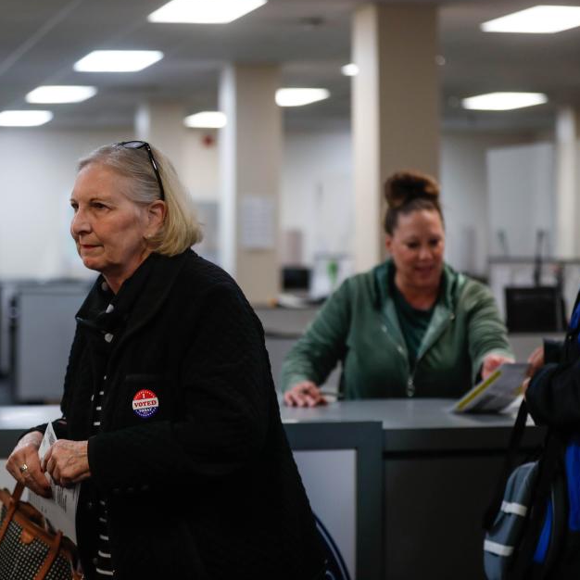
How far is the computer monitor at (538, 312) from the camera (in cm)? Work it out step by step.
Endpoints: (504, 309), (565, 309)
Real span ~ 38.6 cm
Apparent span = 565 - 504 = 61 px
Focal length ~ 1240 px
Distance = focal length * real span / apparent span = 1240 * 38.6 / 61 = 784.7 cm
